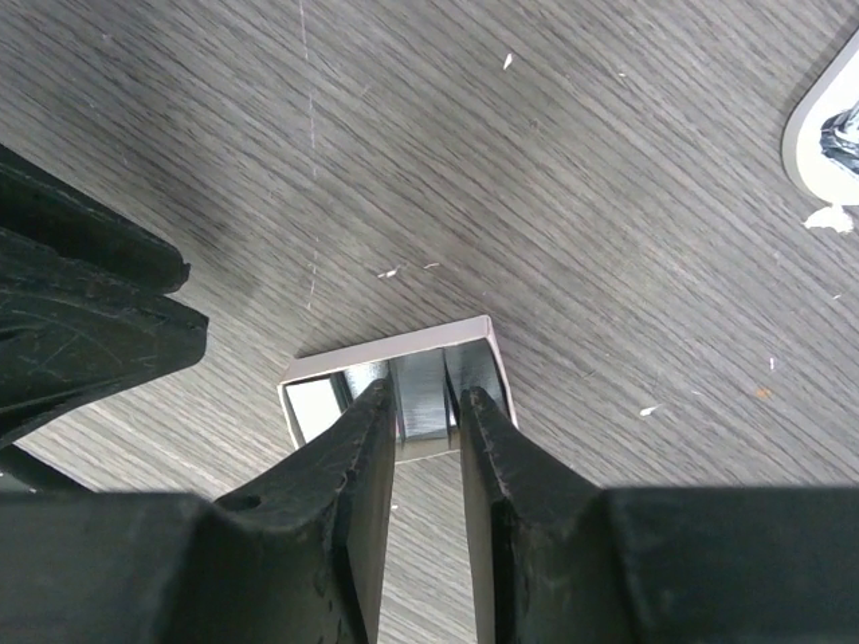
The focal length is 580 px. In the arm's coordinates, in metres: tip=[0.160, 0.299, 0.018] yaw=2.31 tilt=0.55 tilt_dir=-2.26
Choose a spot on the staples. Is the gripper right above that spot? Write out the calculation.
Staples: pixel (426, 357)
Going straight down, the gripper lands at: (425, 399)
Offset right in the picture ≈ 0.001 m
Offset up in the picture ≈ 0.013 m
Picture right, in the arm's axes = (cos(yaw), sin(yaw)) = (cos(2.31), sin(2.31)) = (-0.674, 0.739)
Picture up, in the arm's axes = (-sin(yaw), cos(yaw)) = (-0.739, -0.674)
Move = offset right × picture right + offset up × picture up = 0.001 × (-0.674, 0.739) + 0.013 × (-0.739, -0.674) = (-0.010, -0.008) m
Target = tip + move = (0.160, 0.299) + (-0.010, -0.008) = (0.150, 0.291) m
Distance to move = √((-0.010)² + (-0.008)²) = 0.013 m
Lined up (within 0.02 m)? 0.013 < 0.02, so yes
